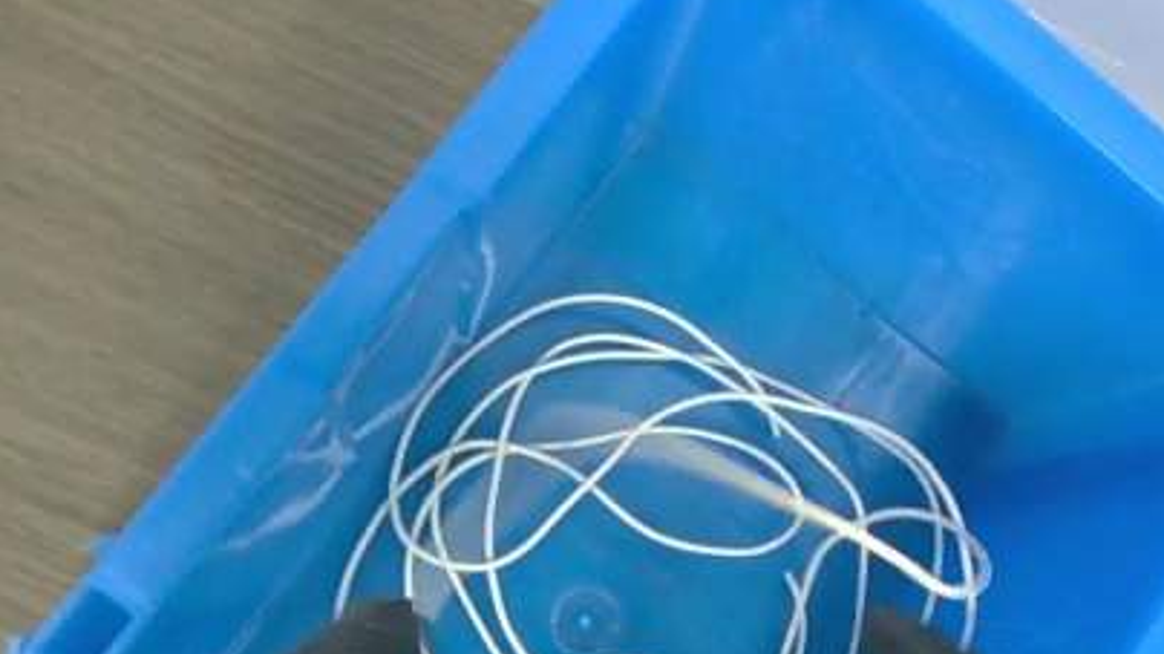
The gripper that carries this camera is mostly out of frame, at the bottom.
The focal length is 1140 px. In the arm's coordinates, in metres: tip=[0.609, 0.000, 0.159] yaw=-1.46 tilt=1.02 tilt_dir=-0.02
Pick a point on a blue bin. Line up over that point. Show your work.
Blue bin: pixel (776, 122)
Going straight down, the gripper lands at: (539, 631)
Offset right in the image: about 0.044 m
Offset up in the image: about 0.110 m
Image right, in the arm's axes = (cos(yaw), sin(yaw)) = (cos(-1.46), sin(-1.46)) = (0.111, -0.994)
Image up, in the arm's axes = (-sin(yaw), cos(yaw)) = (0.994, 0.111)
Move = offset right * image right + offset up * image up = 0.044 * (0.111, -0.994) + 0.110 * (0.994, 0.111) = (0.114, -0.032) m
Goal = tip + move = (0.609, 0.000) + (0.114, -0.032) = (0.723, -0.032) m
Distance to move = sqrt(0.114^2 + (-0.032)^2) = 0.118 m
Already lined up (within 0.02 m)? 0.118 >= 0.02, so no
